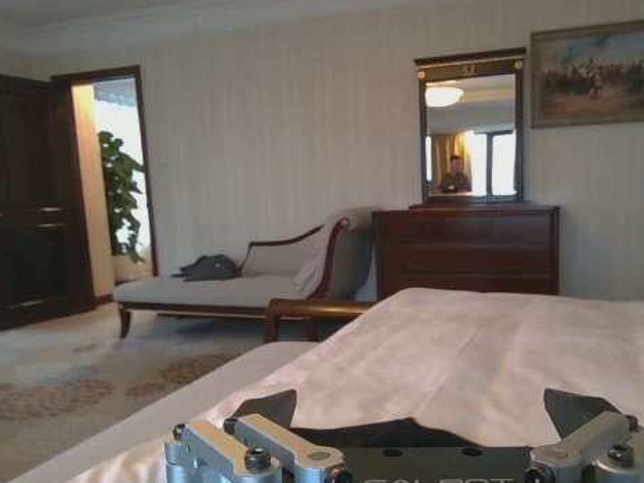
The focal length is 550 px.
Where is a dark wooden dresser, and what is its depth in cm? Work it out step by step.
Pixel: (489, 247)
Opposite edges: (375, 252), (556, 248)
Apparent size = √((556 − 375)² + (252 − 248)²) = 181 px
Physical size ≈ 107.1 cm
Distance = focal length × physical size / apparent size = 550 × 107.1 / 181 = 325.4 cm
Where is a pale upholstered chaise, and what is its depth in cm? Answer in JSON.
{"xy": [324, 262], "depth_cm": 321.9}
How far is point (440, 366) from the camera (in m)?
1.11
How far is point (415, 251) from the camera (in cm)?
330.1
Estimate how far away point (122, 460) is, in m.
0.77
